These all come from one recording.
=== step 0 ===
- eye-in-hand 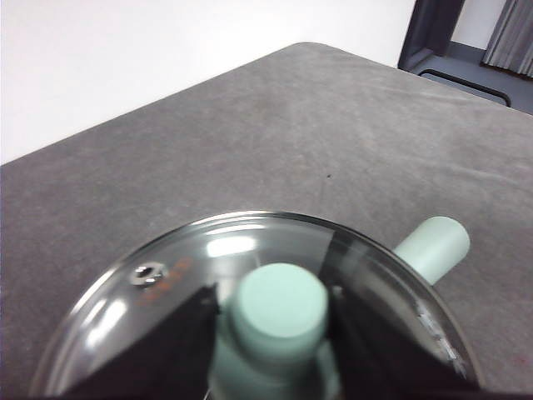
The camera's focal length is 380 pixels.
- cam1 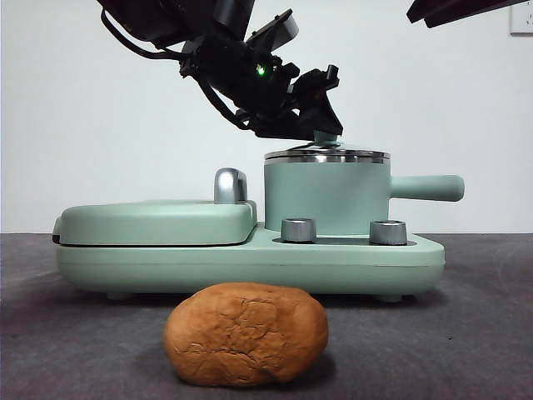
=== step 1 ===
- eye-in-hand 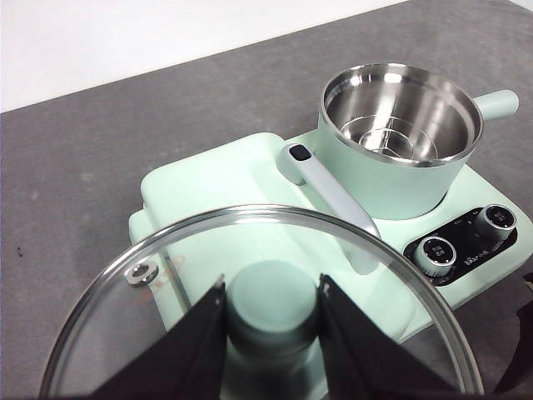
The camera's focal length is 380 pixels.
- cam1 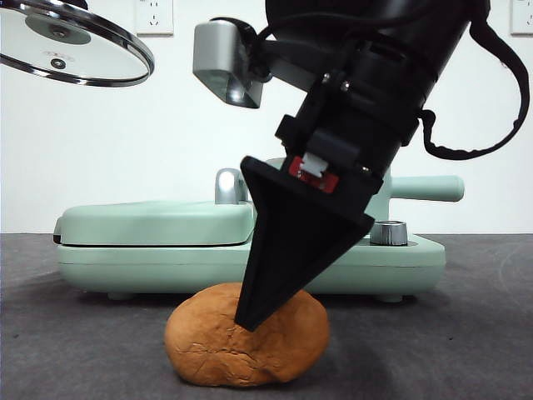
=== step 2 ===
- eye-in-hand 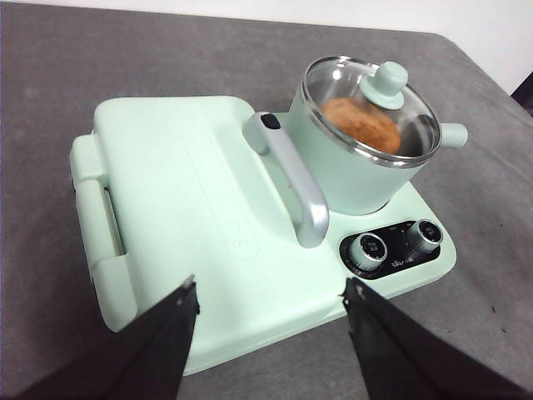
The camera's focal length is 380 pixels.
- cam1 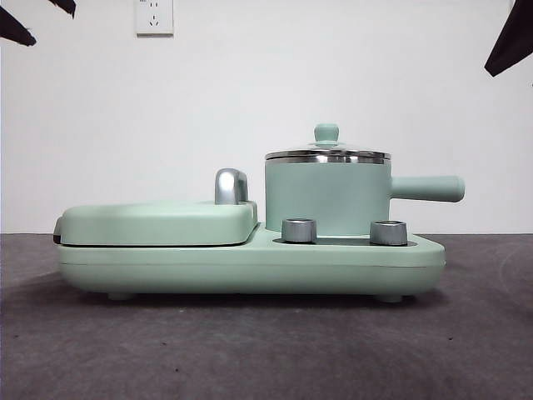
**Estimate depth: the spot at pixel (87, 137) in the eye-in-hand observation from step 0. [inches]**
19.0 in

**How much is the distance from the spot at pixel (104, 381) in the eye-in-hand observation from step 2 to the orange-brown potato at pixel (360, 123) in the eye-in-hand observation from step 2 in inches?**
13.9 in

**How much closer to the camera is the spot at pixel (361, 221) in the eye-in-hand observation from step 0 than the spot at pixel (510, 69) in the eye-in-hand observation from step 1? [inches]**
11.0 in

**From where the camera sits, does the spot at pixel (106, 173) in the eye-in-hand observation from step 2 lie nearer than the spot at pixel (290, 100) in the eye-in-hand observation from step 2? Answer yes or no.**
yes

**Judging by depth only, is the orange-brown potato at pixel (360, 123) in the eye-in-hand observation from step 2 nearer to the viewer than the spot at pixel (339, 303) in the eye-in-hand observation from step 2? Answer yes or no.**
no

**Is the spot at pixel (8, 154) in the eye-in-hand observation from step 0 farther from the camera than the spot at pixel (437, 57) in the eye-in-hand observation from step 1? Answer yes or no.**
no

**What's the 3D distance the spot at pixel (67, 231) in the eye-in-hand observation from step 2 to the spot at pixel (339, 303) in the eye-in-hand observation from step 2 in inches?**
10.3 in

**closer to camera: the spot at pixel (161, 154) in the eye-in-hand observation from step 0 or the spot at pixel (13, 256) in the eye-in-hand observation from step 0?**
the spot at pixel (13, 256) in the eye-in-hand observation from step 0

